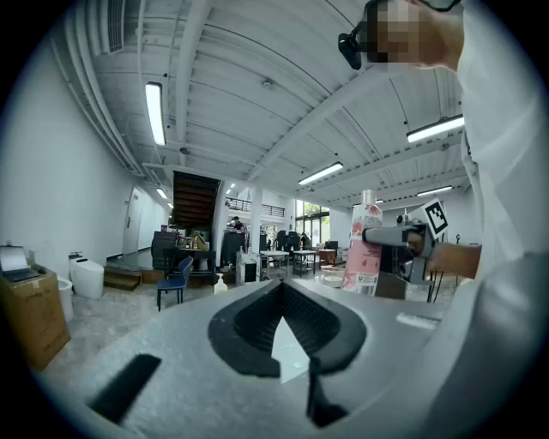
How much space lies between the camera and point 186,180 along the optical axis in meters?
3.18

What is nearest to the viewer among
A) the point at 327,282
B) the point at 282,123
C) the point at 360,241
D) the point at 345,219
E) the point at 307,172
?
the point at 360,241

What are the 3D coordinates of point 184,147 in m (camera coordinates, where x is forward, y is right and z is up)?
(1.905, -1.706, 1.298)

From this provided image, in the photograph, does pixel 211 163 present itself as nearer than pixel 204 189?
Yes

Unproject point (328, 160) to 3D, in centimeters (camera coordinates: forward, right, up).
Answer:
(265.3, 115.4, 127.3)

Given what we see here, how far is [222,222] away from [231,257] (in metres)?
0.96

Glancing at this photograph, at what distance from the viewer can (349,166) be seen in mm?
2761

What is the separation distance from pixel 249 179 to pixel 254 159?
2.410 ft

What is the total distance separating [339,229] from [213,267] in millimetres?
5499

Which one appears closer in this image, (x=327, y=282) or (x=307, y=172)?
(x=327, y=282)

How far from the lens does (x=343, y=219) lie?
226.15 inches

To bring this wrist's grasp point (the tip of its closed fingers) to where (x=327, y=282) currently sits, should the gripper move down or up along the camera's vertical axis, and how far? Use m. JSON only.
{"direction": "down", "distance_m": 1.517}

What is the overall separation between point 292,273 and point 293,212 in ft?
8.99

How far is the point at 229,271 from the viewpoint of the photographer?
296.2 cm

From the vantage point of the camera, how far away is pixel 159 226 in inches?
185.63

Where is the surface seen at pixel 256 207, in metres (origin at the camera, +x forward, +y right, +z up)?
(3.570, -0.576, 0.288)

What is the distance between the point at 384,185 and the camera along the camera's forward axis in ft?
11.36

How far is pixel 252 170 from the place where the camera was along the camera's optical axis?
3159 mm

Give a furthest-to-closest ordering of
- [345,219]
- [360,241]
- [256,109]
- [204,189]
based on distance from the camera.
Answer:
[345,219] → [204,189] → [256,109] → [360,241]

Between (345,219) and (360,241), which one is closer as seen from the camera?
(360,241)

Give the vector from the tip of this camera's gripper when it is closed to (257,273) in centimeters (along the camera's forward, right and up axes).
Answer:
(274.3, -44.9, -127.3)

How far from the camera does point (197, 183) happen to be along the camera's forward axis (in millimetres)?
3374

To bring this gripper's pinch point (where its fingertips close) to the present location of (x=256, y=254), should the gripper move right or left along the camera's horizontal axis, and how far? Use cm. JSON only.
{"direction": "left", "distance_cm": 46.8}

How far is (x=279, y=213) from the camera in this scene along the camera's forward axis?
6070 millimetres

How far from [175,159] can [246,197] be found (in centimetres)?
384.8

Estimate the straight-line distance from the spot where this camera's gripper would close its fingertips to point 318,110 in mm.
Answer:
2050

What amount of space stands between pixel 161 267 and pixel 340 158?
4669mm
